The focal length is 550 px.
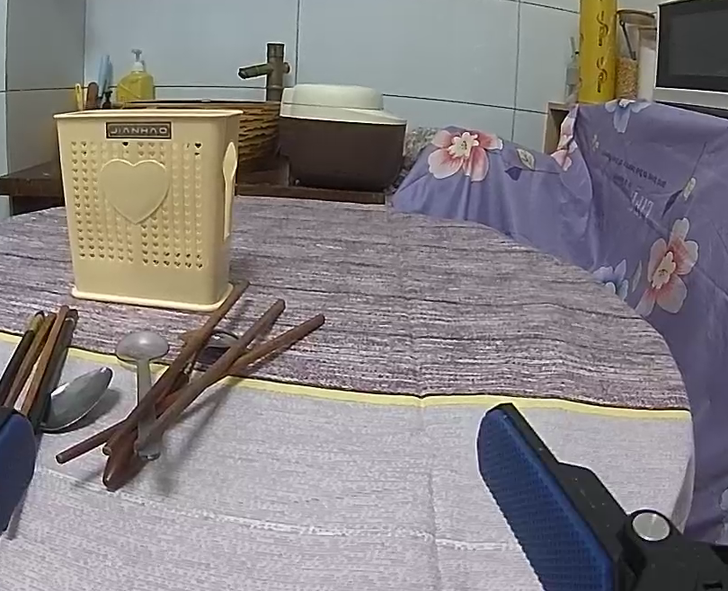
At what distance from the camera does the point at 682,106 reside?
0.928 m

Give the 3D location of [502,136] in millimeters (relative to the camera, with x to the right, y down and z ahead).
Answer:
(389, -420, 1429)

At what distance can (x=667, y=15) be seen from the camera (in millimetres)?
931

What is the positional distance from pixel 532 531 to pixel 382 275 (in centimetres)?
45.3

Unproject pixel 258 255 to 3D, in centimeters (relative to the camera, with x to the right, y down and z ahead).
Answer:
(-11.0, -4.2, 57.2)

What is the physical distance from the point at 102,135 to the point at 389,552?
344 mm

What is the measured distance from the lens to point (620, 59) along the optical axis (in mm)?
1155

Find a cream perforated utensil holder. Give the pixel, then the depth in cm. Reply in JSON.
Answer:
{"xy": [147, 214], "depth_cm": 39.3}

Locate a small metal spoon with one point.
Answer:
(143, 384)

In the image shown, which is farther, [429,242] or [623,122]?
[623,122]

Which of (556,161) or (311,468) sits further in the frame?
(556,161)

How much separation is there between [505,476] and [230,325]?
12.92 inches

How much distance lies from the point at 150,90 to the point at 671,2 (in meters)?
1.279

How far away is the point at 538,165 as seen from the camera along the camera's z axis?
1008mm

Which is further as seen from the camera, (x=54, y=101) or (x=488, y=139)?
(x=54, y=101)

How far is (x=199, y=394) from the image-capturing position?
28.6 centimetres

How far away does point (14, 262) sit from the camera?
0.475 meters

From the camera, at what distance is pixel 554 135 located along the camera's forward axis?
1.401 m

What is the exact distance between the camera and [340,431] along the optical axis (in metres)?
0.294
